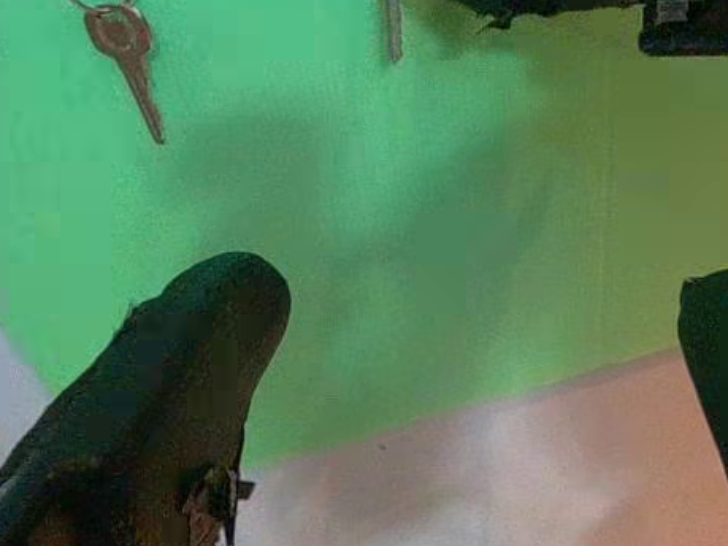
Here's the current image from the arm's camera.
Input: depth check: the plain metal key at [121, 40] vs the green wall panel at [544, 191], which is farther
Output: The green wall panel is more distant.
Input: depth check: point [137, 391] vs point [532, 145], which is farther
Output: Point [532, 145] is more distant.
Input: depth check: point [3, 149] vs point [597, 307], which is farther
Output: Point [597, 307] is more distant.
